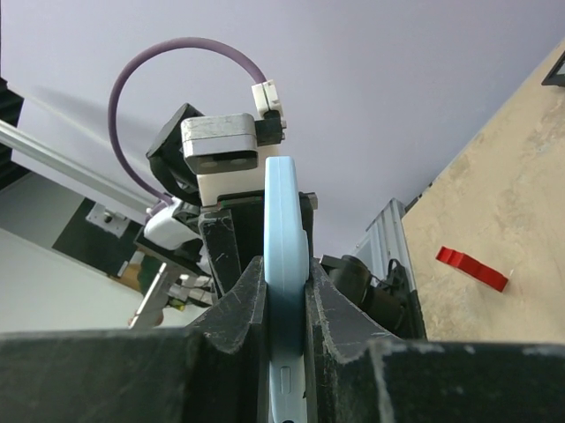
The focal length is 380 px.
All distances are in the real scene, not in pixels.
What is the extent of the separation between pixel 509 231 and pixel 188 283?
107.7cm

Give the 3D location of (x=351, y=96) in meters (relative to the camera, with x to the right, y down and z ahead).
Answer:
(0.127, -0.210, 0.699)

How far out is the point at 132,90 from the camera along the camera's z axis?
836 mm

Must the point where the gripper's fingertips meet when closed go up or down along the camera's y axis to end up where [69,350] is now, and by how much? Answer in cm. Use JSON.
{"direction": "up", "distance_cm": 1.6}

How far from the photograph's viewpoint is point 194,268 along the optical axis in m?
0.613

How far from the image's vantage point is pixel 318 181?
833 mm

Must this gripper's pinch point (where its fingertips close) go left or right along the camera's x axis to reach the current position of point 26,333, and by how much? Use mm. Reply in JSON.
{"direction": "left", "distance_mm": 25}

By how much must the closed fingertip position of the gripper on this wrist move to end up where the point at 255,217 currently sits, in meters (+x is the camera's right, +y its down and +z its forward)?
(-0.019, -0.024, 0.107)

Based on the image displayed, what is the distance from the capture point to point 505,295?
41.9 cm

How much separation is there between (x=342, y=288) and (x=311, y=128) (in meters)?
0.363

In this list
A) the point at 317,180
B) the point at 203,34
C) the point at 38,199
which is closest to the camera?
the point at 203,34

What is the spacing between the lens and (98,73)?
836 millimetres

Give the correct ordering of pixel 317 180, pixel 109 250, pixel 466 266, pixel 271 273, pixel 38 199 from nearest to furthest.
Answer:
pixel 271 273
pixel 466 266
pixel 317 180
pixel 109 250
pixel 38 199

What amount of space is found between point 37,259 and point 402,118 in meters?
3.050

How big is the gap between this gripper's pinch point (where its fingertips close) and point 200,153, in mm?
103

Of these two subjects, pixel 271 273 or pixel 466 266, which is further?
pixel 466 266

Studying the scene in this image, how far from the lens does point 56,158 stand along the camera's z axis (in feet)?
2.669

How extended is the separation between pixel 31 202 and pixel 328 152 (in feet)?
10.948

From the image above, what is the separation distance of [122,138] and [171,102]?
0.196 metres

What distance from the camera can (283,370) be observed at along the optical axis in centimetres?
11.2

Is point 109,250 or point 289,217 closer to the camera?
point 289,217

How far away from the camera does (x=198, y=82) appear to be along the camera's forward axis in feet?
2.531

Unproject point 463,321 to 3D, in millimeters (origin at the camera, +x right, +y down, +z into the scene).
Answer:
(221, 134, 459)

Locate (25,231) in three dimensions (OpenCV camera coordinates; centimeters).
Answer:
(-204.5, 15.9, 306.3)

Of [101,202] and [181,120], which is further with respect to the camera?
[101,202]

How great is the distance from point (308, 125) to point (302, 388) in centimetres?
68.1

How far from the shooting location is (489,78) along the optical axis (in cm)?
62.9
